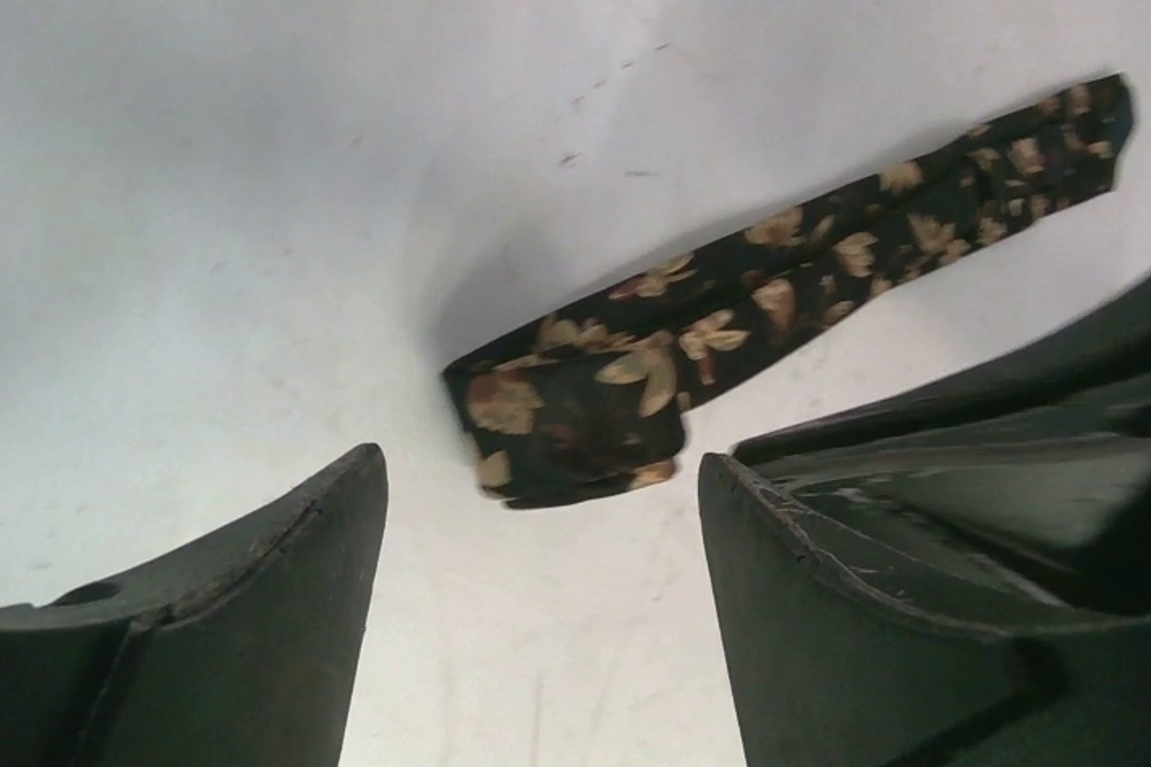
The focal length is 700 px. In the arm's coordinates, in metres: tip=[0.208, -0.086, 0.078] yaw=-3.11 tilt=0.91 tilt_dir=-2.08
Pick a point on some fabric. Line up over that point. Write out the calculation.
Fabric: at (576, 393)
Spot straight below the gripper: (401, 417)
Offset right in the image ≈ 0.034 m
Offset up in the image ≈ 0.010 m
Image right, in the arm's axes = (cos(yaw), sin(yaw)) = (cos(-3.11), sin(-3.11)) = (-1.000, -0.032)
Image up, in the arm's axes = (-sin(yaw), cos(yaw)) = (0.032, -1.000)
Move = offset right × image right + offset up × image up = 0.034 × (-1.000, -0.032) + 0.010 × (0.032, -1.000) = (-0.034, -0.011) m
Goal = tip + move = (0.208, -0.086) + (-0.034, -0.011) = (0.174, -0.097) m
Length of the move = √((-0.034)² + (-0.011)²) = 0.036 m
Lined up before moving (within 0.02 m)? 0.036 ≥ 0.02, so no
